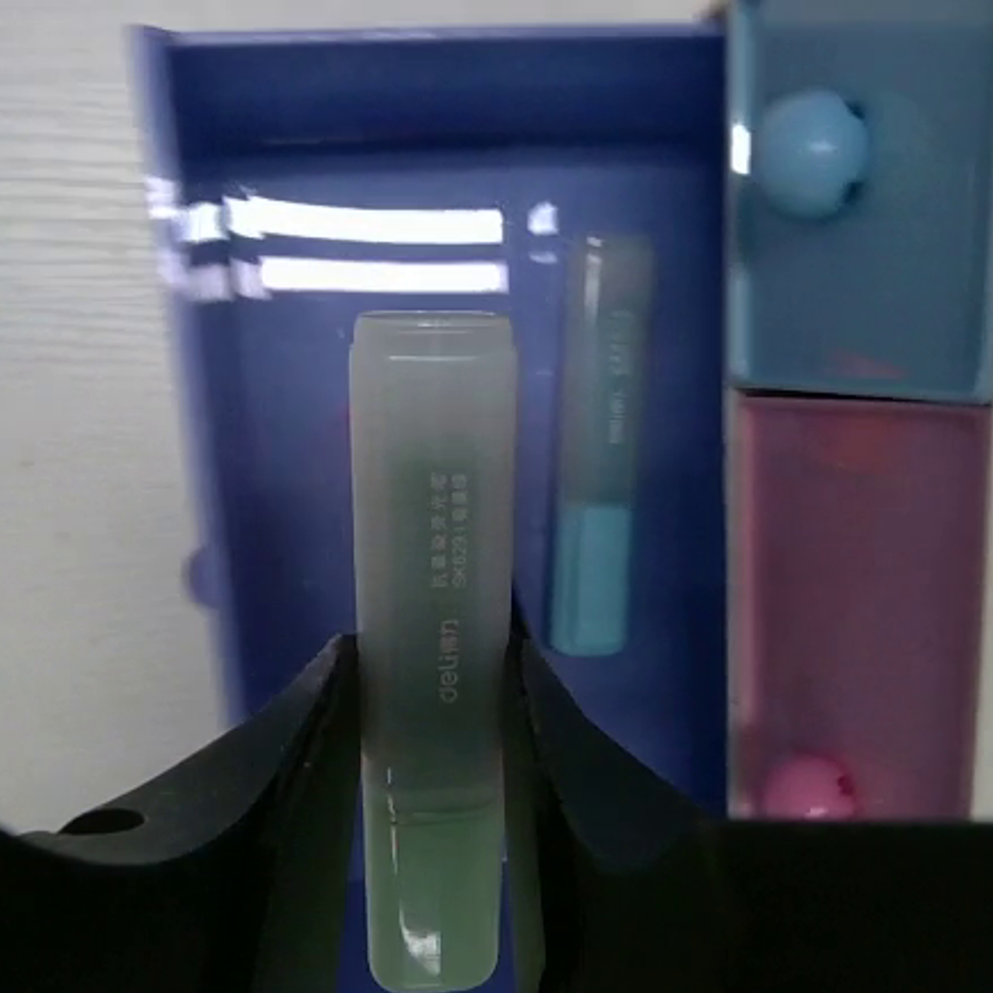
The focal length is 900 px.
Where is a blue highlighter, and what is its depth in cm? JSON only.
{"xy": [612, 272], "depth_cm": 25.5}
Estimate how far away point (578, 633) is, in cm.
26.1
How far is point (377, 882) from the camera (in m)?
0.147
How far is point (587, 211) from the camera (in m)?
0.250
